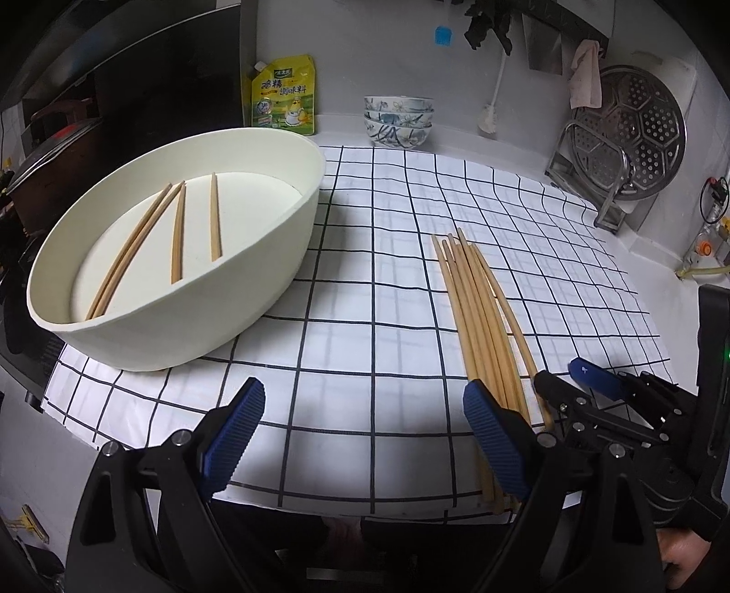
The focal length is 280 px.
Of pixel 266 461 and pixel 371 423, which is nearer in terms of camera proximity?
pixel 266 461

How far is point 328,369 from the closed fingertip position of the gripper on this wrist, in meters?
0.048

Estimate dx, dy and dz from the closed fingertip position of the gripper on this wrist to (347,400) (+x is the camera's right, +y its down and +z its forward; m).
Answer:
(-0.010, 0.022, 0.030)

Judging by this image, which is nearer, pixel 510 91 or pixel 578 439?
pixel 578 439

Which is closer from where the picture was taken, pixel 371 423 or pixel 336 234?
pixel 371 423

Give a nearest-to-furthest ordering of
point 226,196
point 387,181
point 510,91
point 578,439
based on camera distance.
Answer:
point 578,439, point 226,196, point 387,181, point 510,91

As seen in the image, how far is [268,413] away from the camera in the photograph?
149 mm

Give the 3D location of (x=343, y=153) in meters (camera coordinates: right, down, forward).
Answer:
(-0.031, -0.228, 0.372)

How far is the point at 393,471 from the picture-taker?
0.439ft

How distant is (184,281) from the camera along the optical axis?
0.104 m

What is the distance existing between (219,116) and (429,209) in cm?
42.9

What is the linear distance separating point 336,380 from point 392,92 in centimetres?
53.4

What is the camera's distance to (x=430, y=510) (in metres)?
0.120

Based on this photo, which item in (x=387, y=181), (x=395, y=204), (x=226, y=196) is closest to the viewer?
(x=226, y=196)

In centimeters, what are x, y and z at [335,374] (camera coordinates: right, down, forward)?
(-1.8, 4.3, 17.0)

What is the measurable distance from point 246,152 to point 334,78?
11.81 inches

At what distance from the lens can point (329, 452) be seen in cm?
13.8

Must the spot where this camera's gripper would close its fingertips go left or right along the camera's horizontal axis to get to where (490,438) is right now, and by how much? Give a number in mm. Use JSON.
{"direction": "right", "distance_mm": 44}

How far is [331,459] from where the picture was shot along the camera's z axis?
13.5 centimetres

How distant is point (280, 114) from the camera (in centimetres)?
42.8

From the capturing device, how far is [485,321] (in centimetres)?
20.7

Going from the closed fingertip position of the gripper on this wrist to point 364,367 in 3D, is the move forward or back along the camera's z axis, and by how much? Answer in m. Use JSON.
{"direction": "forward", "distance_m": 0.045}

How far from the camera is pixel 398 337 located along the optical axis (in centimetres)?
19.2

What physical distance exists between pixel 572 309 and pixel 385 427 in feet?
0.755

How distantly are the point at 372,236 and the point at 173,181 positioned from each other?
0.268m

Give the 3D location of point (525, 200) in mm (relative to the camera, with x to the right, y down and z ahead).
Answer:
(257, -169, 370)

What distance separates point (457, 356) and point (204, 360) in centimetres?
17.6
